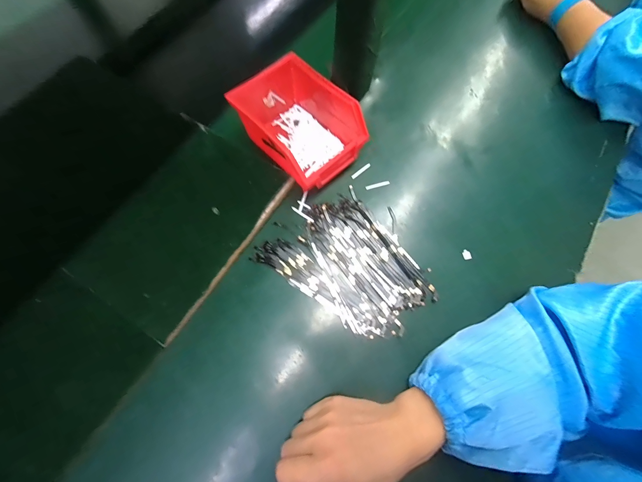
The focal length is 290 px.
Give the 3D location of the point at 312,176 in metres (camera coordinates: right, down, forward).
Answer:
(-0.010, -0.074, 0.339)

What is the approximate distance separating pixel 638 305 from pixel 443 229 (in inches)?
6.93

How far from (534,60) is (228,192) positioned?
0.524 meters

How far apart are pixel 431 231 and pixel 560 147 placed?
222mm

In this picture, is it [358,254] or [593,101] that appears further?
[593,101]

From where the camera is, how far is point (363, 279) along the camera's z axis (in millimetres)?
338

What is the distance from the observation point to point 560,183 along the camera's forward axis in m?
0.386

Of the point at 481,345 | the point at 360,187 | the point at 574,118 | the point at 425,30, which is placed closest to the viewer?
the point at 481,345

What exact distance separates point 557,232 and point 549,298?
13.4cm

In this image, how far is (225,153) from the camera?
15.16 inches

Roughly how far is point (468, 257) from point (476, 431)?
0.183 m

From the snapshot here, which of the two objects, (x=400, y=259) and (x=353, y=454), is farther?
(x=400, y=259)

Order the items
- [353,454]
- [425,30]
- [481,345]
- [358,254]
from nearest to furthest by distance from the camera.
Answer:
1. [353,454]
2. [481,345]
3. [358,254]
4. [425,30]

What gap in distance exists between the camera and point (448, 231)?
36.0 cm

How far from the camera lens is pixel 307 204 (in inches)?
14.62

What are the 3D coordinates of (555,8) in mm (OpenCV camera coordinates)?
(371, -368, 464)

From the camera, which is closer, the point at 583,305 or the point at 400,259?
the point at 583,305

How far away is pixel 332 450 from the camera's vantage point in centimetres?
23.9

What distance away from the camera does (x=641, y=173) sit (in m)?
0.518

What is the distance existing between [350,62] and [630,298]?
1.230 ft

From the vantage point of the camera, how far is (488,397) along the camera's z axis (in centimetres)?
24.3

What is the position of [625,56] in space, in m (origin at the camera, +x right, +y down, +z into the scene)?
(0.379, -0.230, 0.364)

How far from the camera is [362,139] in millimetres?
358
